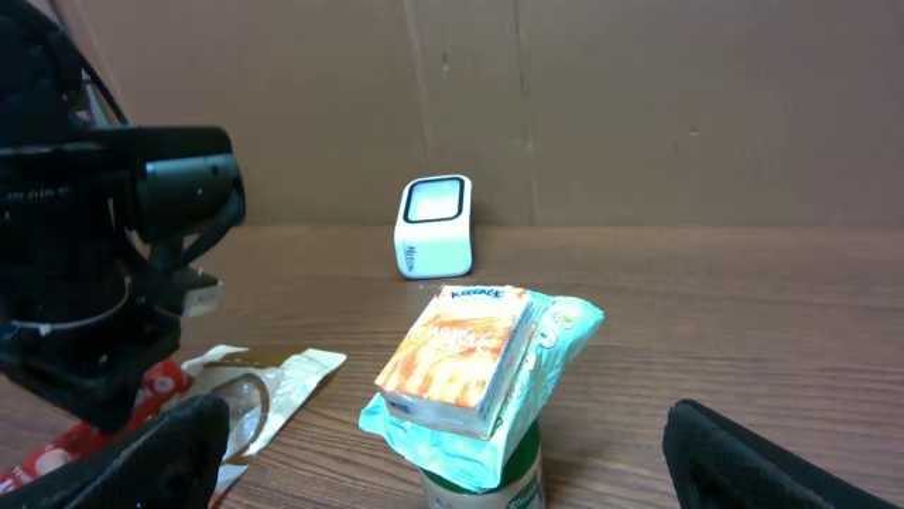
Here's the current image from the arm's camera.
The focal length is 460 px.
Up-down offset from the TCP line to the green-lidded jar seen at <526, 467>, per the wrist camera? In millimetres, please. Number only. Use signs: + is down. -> 114
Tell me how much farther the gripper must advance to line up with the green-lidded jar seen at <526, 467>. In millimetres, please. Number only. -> 85
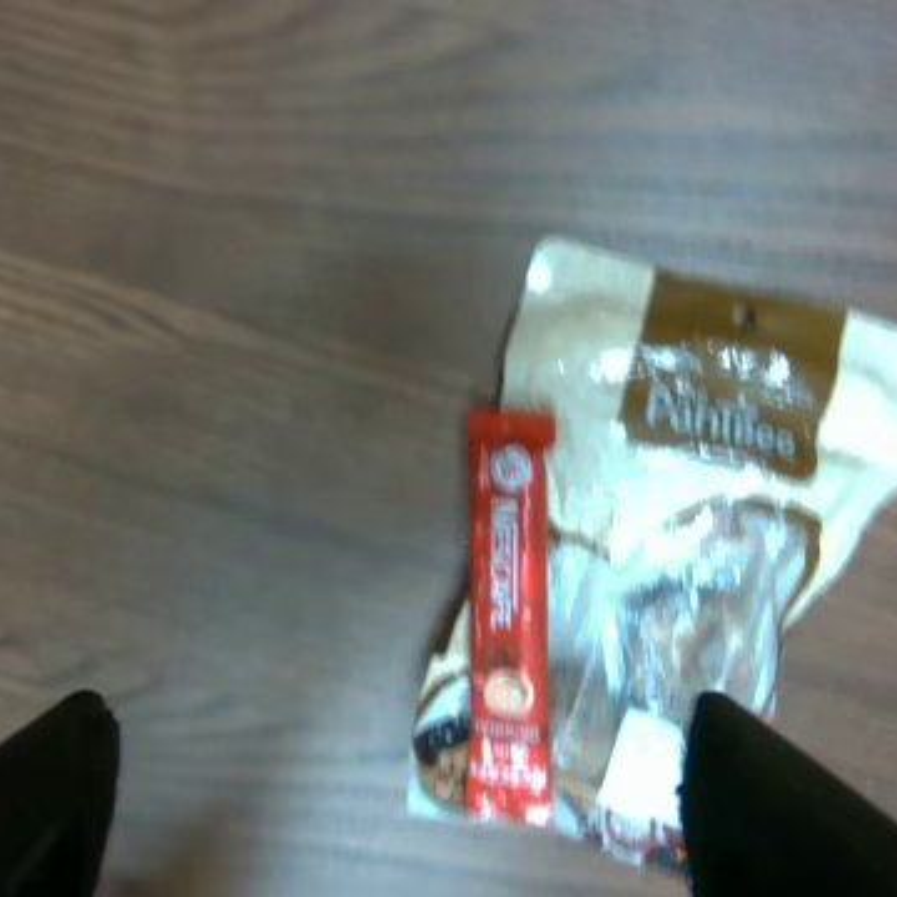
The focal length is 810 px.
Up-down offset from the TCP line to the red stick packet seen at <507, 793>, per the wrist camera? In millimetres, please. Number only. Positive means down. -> 182
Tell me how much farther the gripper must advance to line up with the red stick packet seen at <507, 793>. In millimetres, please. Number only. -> 149
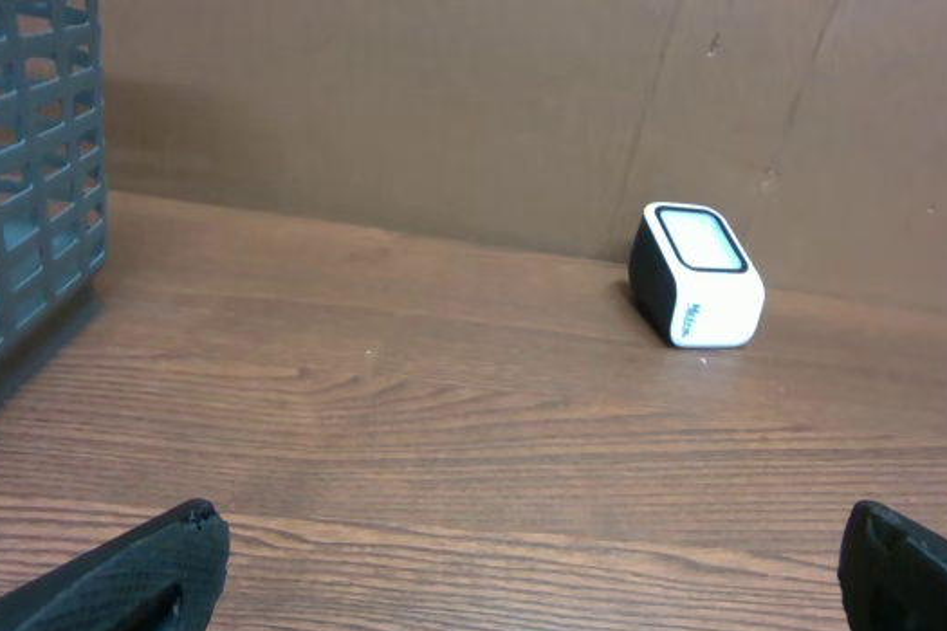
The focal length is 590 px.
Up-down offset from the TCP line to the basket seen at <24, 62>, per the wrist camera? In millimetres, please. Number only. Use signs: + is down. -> -64
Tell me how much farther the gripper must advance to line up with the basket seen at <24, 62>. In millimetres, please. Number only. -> 221
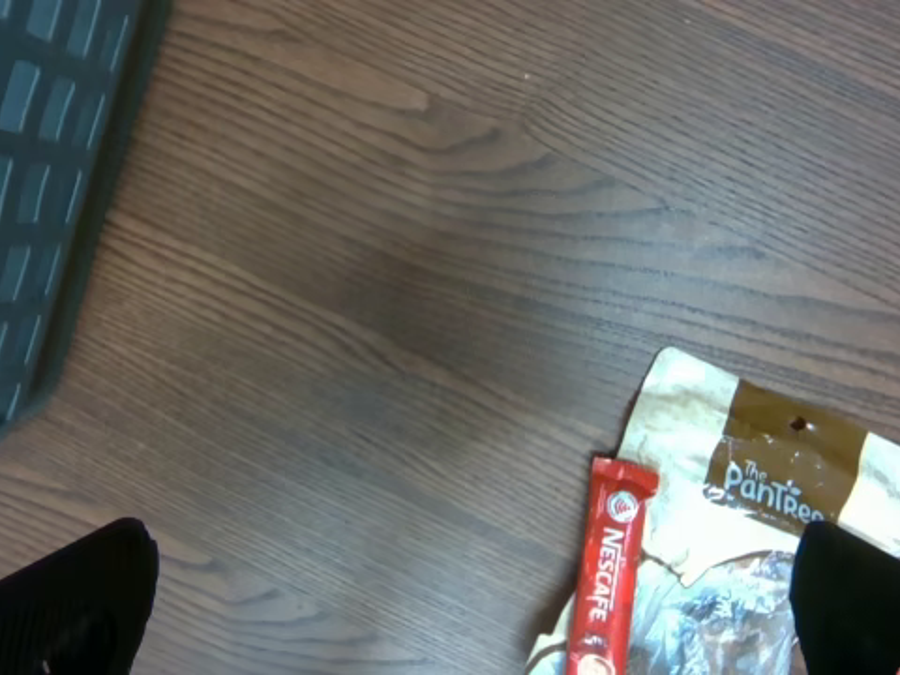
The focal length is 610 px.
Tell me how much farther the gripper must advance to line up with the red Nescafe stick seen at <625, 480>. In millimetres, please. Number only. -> 174
